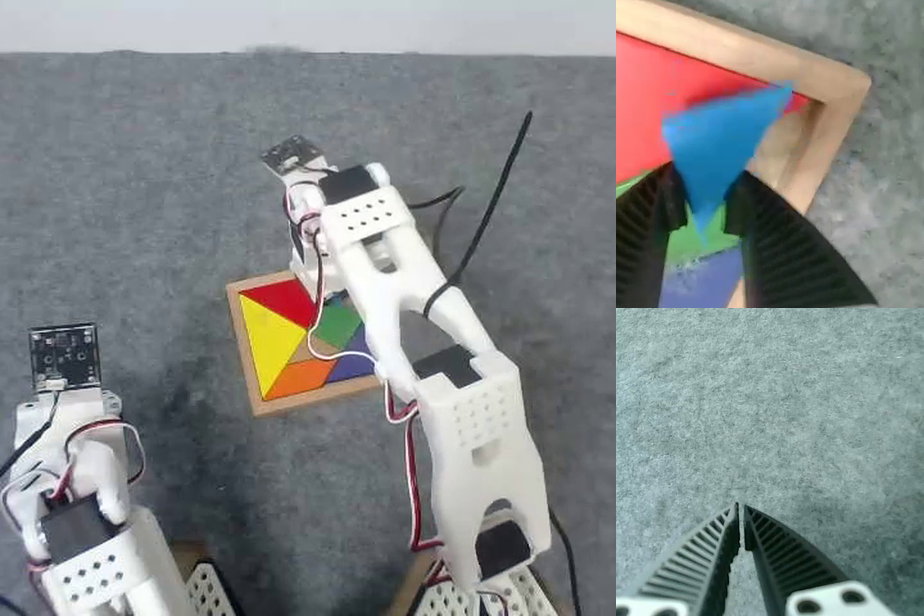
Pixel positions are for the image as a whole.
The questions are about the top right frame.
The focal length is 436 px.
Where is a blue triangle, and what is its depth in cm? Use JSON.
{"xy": [720, 139], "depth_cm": 11.3}
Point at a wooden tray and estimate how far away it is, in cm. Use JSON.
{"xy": [838, 87], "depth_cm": 11.9}
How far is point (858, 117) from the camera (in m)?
0.134
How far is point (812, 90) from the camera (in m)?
0.120
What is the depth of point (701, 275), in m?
0.148
